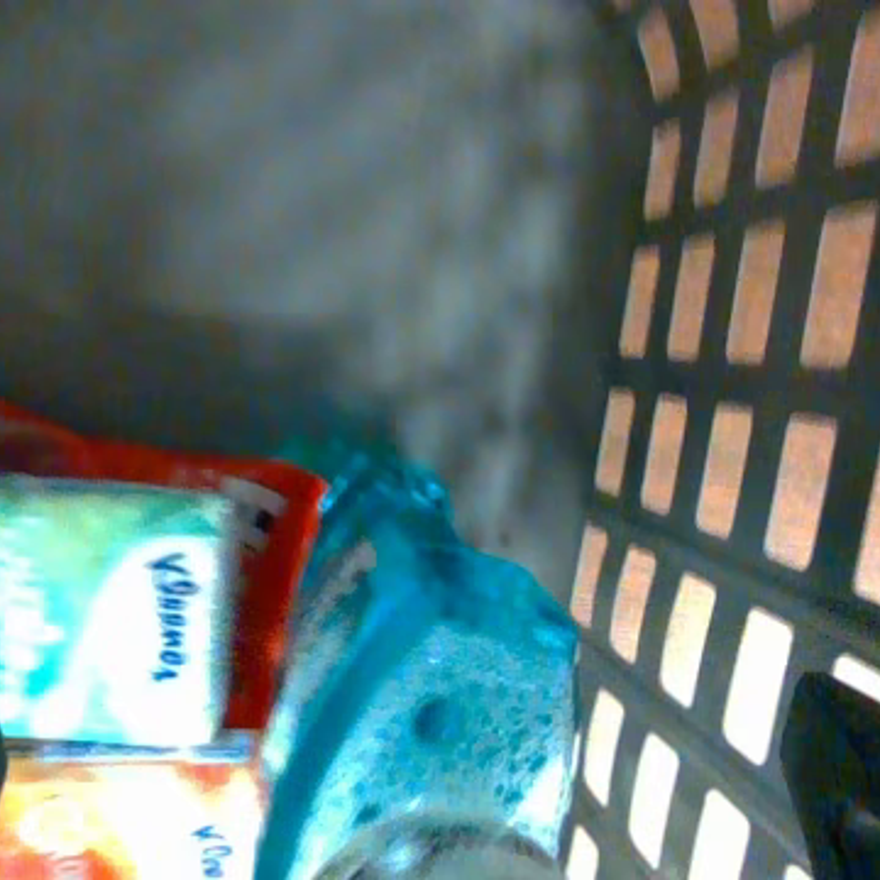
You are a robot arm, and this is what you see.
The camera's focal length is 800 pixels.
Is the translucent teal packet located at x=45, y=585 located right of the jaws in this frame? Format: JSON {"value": false}
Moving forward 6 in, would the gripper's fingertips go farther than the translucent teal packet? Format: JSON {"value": true}
